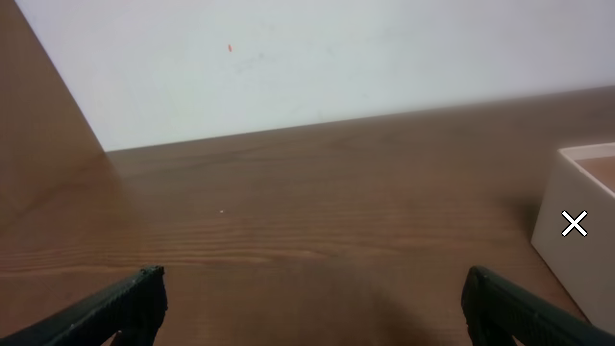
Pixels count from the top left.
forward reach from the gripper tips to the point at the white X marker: 11.8 centimetres
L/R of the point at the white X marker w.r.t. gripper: right
